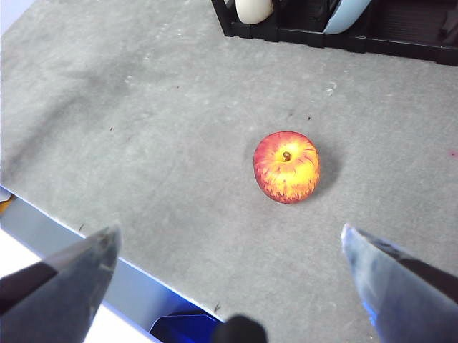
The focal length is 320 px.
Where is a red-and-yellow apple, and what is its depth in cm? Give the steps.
Pixel: (287, 166)
Endpoints: (286, 131), (286, 203)
Apparent size = 203 - 131 = 72 px
Physical size ≈ 7.5 cm
Distance from the camera = focal length × physical size / apparent size = 320 × 7.5 / 72 = 33.3 cm
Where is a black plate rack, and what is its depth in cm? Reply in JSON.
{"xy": [373, 32], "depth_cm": 42.9}
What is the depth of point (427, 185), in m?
0.332
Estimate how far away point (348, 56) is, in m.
0.438
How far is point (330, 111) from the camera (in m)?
0.406
